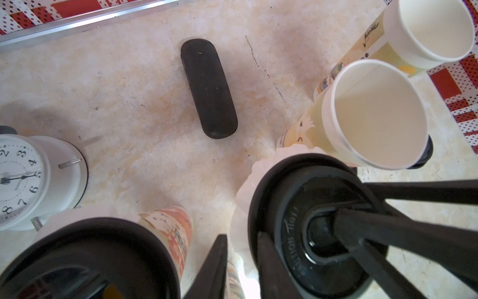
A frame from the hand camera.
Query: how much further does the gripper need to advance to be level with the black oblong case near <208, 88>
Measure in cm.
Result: approximately 21.1 cm
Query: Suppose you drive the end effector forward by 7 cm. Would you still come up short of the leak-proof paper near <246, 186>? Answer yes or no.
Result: no
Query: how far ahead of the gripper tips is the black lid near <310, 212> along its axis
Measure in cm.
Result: approximately 0.7 cm
